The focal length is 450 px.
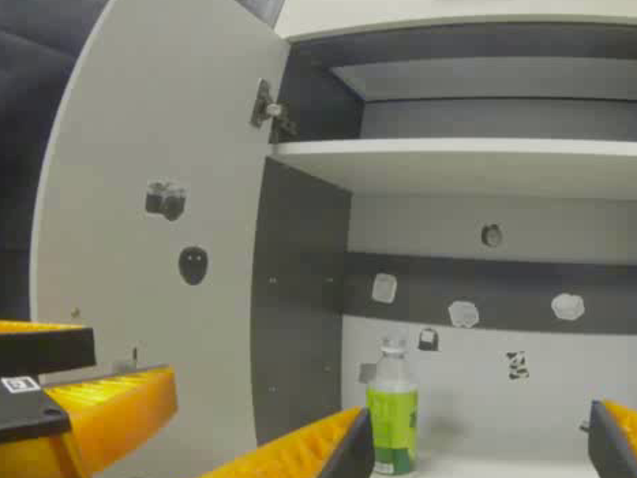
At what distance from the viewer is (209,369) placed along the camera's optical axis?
0.43 m

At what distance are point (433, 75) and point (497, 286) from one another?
36.2 centimetres

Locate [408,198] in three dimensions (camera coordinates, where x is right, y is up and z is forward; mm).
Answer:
(139, 71, 664)

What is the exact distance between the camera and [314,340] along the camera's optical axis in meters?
0.63

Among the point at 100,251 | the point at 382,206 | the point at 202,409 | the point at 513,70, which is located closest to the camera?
the point at 100,251

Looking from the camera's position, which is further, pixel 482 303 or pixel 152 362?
pixel 482 303

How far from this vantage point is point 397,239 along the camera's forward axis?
0.67 m

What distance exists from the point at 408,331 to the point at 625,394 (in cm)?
34.9

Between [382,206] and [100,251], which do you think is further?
[382,206]

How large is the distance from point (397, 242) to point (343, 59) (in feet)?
1.05

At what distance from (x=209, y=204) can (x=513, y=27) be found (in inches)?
14.94

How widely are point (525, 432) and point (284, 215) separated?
1.630 feet

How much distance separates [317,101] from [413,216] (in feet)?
0.80

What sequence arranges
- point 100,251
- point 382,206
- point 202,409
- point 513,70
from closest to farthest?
1. point 100,251
2. point 202,409
3. point 513,70
4. point 382,206

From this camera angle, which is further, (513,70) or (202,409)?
(513,70)

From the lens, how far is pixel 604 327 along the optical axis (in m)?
0.50

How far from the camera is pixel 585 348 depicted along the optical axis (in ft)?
1.68

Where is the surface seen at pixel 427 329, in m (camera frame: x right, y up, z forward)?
(0.160, -0.157, 0.634)

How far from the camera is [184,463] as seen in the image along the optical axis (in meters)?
0.38

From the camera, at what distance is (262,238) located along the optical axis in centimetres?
51.0

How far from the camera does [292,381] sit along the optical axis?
57.8 cm

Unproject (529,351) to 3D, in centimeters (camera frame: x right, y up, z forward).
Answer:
(29.3, -18.9, 55.3)

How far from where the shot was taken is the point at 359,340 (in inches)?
27.14
